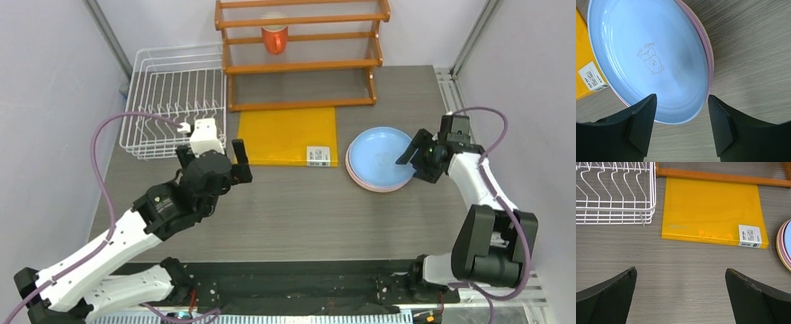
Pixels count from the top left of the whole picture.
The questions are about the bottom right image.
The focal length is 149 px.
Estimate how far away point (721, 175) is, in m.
0.469
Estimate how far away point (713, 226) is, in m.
0.422
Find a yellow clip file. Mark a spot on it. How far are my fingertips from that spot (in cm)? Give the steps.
Where the fingertips would meet: at (682, 271), depth ≈ 14.9 cm
Yellow clip file: at (712, 211), depth ≈ 43.9 cm
Ahead = object depth - fingertip depth = 43.9 - 14.9 = 29.0 cm
Right of the fingertips ≈ 8.1 cm
Down from the fingertips ≈ -14.3 cm
Total distance = sqrt(ahead^2 + right^2 + down^2) = sqrt(29.0^2 + 8.1^2 + (-14.3)^2) = 33.3 cm
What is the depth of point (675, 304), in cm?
36.6
